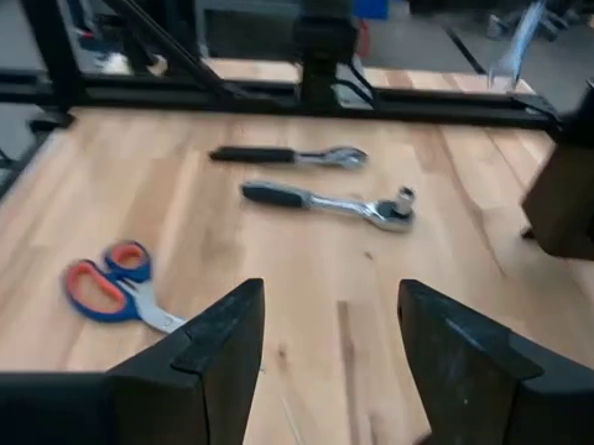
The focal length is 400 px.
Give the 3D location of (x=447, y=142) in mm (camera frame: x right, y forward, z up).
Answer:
(220, 586, 117)

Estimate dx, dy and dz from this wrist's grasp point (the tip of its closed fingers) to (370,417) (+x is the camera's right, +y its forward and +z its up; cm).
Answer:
(4.6, 19.4, -13.0)

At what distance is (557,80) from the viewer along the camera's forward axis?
2.673 m

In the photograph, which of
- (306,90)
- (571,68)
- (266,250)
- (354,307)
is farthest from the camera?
(571,68)

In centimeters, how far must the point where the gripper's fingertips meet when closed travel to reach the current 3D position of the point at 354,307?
27.4

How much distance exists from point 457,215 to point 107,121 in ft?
1.603

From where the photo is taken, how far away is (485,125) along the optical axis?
62.5 cm

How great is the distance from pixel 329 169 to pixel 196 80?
242mm

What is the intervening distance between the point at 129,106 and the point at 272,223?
31.6 cm

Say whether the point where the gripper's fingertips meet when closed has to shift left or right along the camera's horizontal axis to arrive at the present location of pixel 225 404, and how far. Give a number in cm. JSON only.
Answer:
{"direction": "left", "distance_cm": 2.2}

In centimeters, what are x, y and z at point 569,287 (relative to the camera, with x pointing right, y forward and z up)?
(28.0, 40.8, -6.7)

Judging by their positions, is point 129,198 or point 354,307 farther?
point 129,198

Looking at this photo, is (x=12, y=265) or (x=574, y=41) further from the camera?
(x=574, y=41)

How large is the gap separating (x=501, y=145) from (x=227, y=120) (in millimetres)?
409

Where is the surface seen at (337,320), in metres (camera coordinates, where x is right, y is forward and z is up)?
(0.036, 0.362, -0.089)

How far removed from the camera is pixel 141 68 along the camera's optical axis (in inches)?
25.96

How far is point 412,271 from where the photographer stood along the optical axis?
0.410 meters

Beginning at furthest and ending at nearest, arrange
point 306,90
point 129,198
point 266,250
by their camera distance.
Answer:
point 306,90 > point 129,198 > point 266,250

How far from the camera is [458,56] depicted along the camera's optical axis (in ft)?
9.579

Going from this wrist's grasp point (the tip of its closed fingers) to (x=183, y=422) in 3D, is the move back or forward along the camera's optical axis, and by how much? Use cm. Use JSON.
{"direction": "back", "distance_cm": 6.0}

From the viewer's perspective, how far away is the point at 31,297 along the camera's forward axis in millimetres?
356

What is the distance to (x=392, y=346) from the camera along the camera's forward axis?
0.347 metres

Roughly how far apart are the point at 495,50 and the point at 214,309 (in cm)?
357.4

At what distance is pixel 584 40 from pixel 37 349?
4252mm

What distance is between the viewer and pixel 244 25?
2.860 m

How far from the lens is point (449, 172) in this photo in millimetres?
534

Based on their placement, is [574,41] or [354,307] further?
[574,41]
